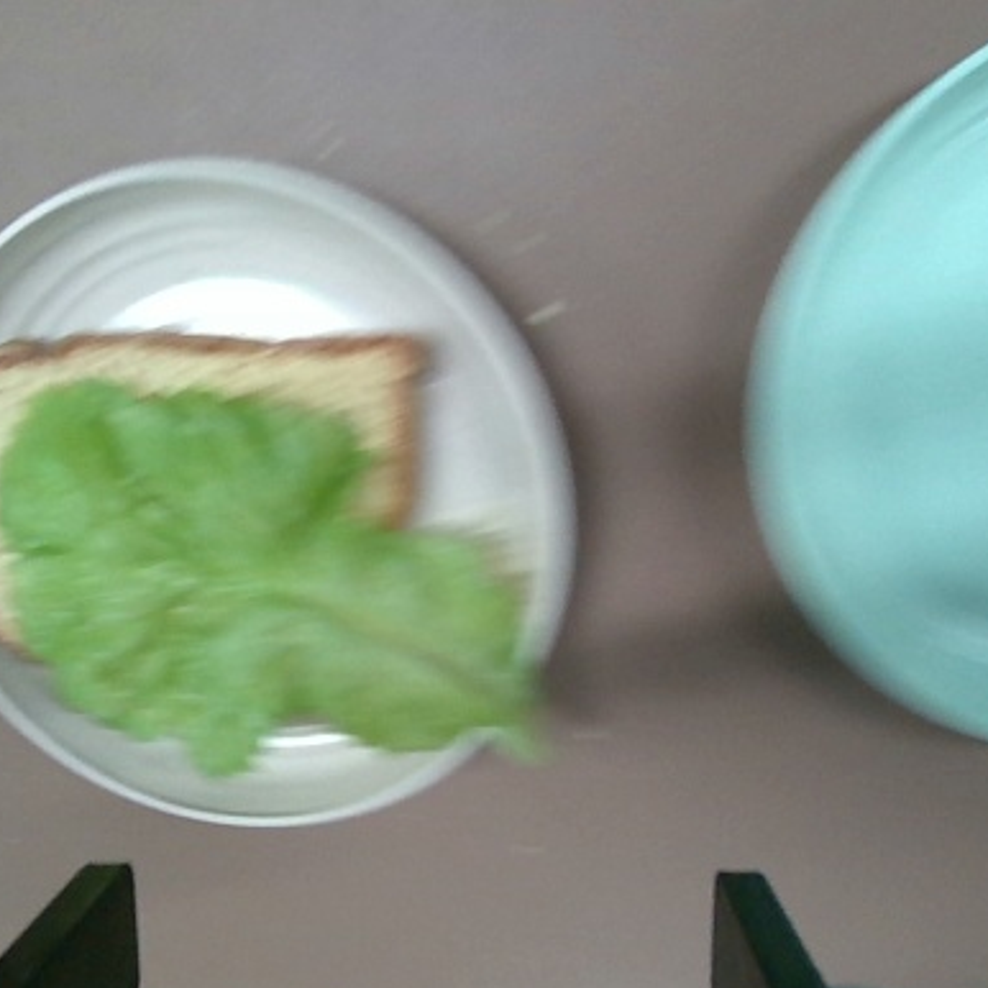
Relative to the gripper, the bread slice at (x=359, y=377) is on the left.
Relative to the gripper, the lettuce leaf at (x=213, y=600) is on the left.
Ignoring sideways offset, the lettuce leaf at (x=213, y=600) is ahead of the fingertips along the gripper's axis by 12.7 cm.
Along where the gripper points, the separation between its tips and the bread slice at (x=359, y=377) is 12.8 cm.
